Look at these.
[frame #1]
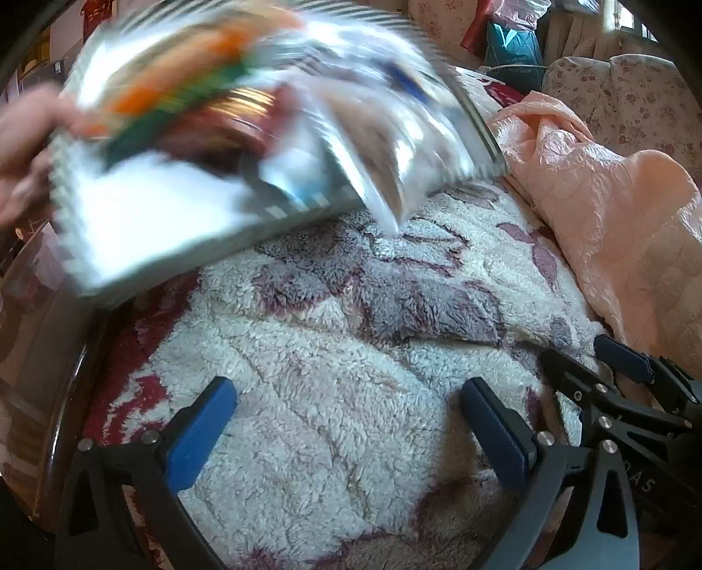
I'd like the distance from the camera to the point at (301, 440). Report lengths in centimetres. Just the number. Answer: 9.3
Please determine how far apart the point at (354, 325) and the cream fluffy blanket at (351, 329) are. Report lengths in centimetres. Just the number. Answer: 0.2
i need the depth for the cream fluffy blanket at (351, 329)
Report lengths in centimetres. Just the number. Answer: 11.9
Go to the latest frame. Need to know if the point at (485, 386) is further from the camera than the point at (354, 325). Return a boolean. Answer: False
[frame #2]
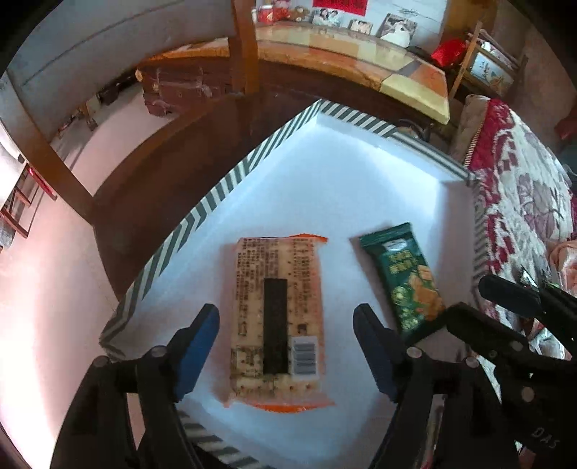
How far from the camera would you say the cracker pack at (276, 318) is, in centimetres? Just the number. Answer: 12.7
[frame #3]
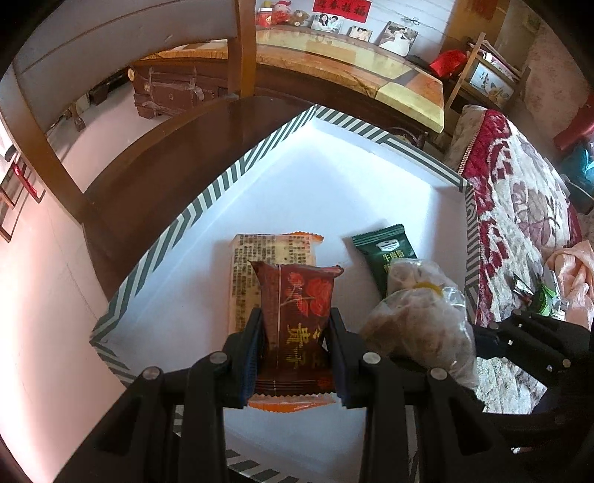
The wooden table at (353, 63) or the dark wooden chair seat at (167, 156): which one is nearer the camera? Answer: dark wooden chair seat
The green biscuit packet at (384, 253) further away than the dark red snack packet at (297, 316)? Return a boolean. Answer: True
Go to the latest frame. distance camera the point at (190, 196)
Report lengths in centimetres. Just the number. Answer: 19.8
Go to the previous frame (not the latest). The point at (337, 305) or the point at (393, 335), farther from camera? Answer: point at (337, 305)
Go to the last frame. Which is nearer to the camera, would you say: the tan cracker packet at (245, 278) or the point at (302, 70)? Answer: tan cracker packet at (245, 278)
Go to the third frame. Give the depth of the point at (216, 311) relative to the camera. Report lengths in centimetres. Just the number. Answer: 14.6
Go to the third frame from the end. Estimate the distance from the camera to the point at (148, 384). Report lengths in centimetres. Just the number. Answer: 10.4
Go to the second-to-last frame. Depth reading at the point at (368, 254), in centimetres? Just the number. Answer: 17.0
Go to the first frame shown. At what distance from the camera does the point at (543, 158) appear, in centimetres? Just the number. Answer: 21.4
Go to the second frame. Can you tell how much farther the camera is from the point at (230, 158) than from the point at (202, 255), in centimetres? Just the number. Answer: 6.2
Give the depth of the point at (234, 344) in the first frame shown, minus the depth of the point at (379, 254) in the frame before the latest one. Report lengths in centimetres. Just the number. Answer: -4.3
